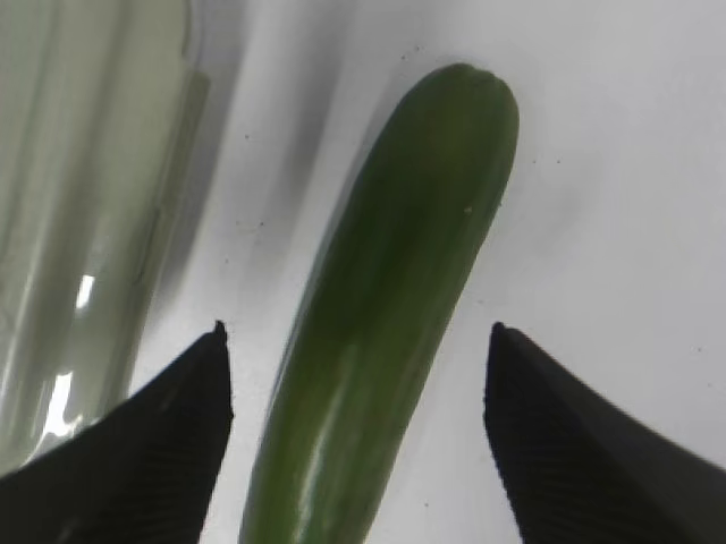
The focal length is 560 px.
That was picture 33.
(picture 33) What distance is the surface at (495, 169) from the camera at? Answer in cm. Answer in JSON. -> {"estimate_cm": 15.3}
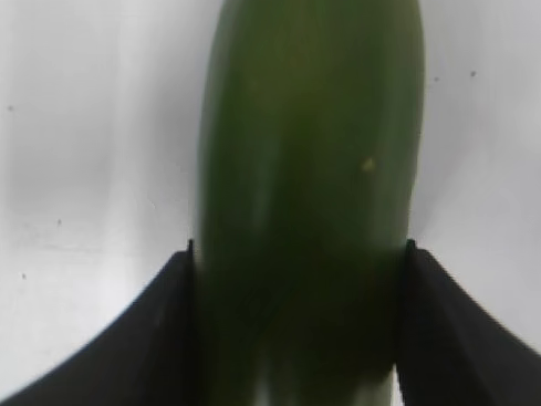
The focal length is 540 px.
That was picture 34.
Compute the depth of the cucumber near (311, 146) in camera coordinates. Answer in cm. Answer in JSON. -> {"estimate_cm": 8.3}
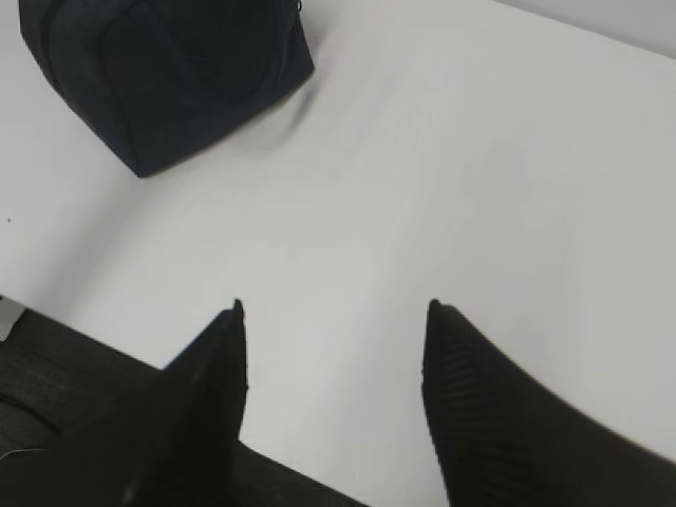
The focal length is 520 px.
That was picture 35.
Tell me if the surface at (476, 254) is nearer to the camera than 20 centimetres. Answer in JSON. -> {"estimate": false}
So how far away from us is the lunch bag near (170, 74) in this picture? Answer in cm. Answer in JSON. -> {"estimate_cm": 42.5}
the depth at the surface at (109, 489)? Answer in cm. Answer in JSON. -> {"estimate_cm": 5.8}
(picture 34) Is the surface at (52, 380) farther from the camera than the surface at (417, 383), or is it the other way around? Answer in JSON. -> {"estimate": "surface at (417, 383)"}
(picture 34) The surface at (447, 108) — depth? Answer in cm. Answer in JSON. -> {"estimate_cm": 12.3}
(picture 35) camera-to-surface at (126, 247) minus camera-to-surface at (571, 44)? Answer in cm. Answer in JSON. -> {"estimate_cm": -13.6}
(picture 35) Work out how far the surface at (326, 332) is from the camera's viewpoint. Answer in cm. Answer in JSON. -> {"estimate_cm": 45.6}
